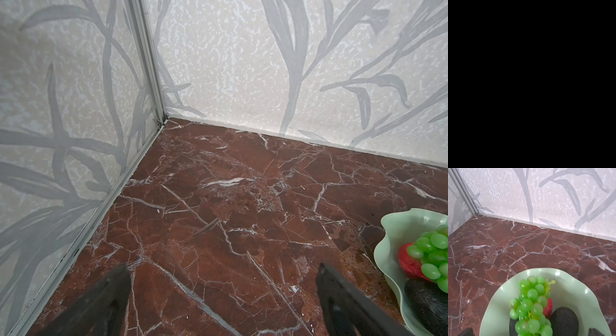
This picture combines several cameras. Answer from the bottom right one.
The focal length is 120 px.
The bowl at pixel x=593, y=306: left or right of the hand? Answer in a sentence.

To line up with the bowl at pixel x=593, y=306, the gripper must shift right.

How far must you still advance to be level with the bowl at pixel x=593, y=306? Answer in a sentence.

In the gripper's forward direction, the gap from the tips to the bowl at pixel x=593, y=306 measures 9.9 cm.

